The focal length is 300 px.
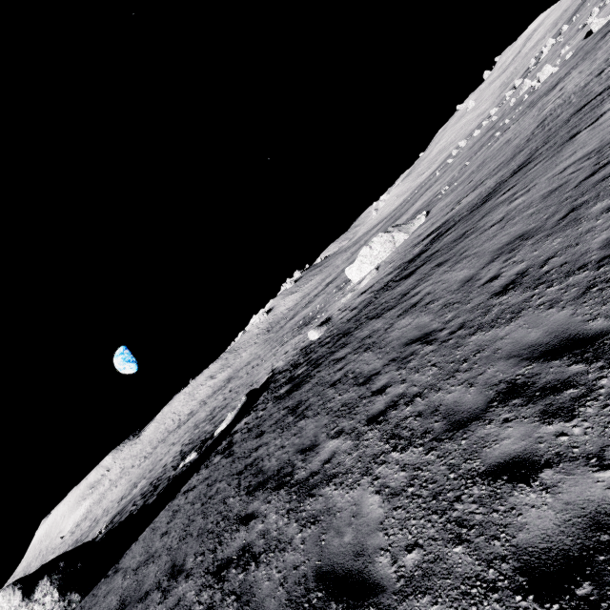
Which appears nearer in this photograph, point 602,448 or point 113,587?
point 602,448

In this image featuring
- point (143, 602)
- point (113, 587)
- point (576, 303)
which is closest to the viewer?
point (576, 303)

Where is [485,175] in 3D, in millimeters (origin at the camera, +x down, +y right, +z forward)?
(-9402, 13148, 22203)

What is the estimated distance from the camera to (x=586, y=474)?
9.10ft

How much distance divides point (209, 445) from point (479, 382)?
19.2 meters

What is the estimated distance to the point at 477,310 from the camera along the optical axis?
7090 mm

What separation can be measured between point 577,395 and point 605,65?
25.5 metres

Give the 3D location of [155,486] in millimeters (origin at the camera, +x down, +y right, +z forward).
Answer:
(14464, -11883, 24297)

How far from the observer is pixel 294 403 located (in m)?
12.2

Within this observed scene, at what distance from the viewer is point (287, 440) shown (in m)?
9.26

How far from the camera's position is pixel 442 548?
319 centimetres

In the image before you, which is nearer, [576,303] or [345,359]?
[576,303]

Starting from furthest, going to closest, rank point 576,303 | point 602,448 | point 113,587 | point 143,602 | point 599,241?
point 113,587, point 143,602, point 599,241, point 576,303, point 602,448

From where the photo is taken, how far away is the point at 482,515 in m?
3.17

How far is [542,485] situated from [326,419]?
5836 mm

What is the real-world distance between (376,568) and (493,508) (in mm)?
1552

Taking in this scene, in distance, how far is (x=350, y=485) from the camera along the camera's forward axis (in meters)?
5.21

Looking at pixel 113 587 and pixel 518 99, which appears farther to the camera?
pixel 518 99

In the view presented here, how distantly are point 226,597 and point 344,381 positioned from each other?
234 inches

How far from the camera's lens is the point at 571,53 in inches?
1490

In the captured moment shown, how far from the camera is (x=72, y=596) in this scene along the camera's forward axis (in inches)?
418

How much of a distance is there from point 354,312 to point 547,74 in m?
47.4

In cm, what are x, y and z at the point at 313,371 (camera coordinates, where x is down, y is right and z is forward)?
(315, 38, 1448)
